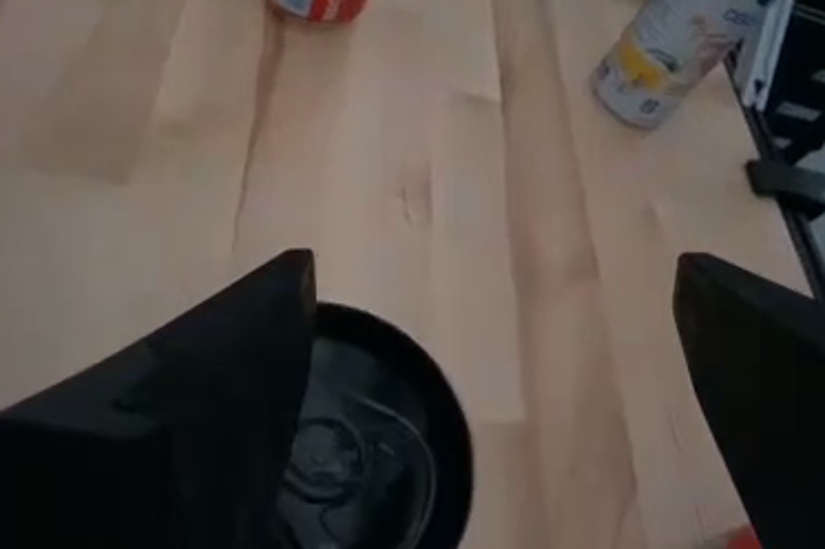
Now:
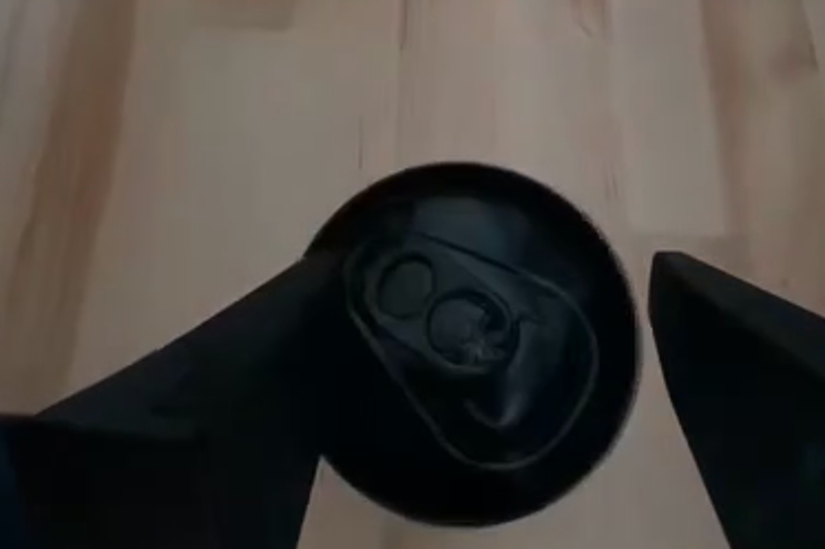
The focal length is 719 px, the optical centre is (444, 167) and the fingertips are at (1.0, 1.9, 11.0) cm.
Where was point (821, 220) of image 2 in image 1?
[602, 413]
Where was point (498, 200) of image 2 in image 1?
[350, 343]
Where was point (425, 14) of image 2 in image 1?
[264, 189]
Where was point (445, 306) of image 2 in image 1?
[308, 429]
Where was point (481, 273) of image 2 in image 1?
[346, 395]
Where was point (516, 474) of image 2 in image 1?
out of view
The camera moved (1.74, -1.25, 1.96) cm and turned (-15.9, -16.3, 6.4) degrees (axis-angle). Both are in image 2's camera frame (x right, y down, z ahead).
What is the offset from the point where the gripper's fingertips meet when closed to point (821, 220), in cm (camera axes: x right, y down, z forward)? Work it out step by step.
Match in image 1: (602, 413)
Lens distortion: small
Without the rotation = (602, 413) rotated by (15.9, 16.3, -6.4) degrees = (841, 187)
Shift in y = 187 − 220 = -33 px
Pixels from centre = 187 − 167 = 20 px
Depth = (focal length × move down − pixels from centre × move ahead) / shift = (719 × (-1.25) − 20 × 1.96) / (-33) = (-898.75 − 39.2) / (-33) = -937.95 / (-33) = 28.4 cm
Right of the camera = (x − centre x) × depth / focal length = (821 − 444) × 28.4 / 719 = 14.9 cm
Down from the camera = (y − centre y) × depth / focal length = (220 − 167) × 28.4 / 719 = 2.1 cm
From the fingertips = (right, down, depth) − fingertips = (14.9, 2.1, 28.4) − (1.0, 1.9, 11.0) = (13.9, 0.2, 17.4) cm
Between the fingers? no
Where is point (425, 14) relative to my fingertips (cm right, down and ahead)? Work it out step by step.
Match in image 1: (264, 189)
Lens distortion: small
Without the rotation = (264, 189) rotated by (15.9, 16.3, -6.4) degrees = (463, -4)
Shift in x = 463 − 425 = 38 px
Pixels from centre = 463 − 444 = 19 px
Depth = (focal length × move right − pixels from centre × move ahead) / shift = (719 × 1.74 − 19 × 1.96) / 38 = (1251.06 − 37.24) / 38 = 1213.82 / 38 = 31.9 cm
Right of the camera = (x − centre x) × depth / focal length = (425 − 444) × 31.9 / 719 = -0.8 cm
Down from the camera = (y − centre y) × depth / focal length = (14 − 167) × 31.9 / 719 = -6.8 cm
From the fingertips = (right, down, depth) − fingertips = (-0.8, -6.8, 31.9) − (1.0, 1.9, 11.0) = (-1.8, -8.7, 20.9) cm
Between the fingers? no
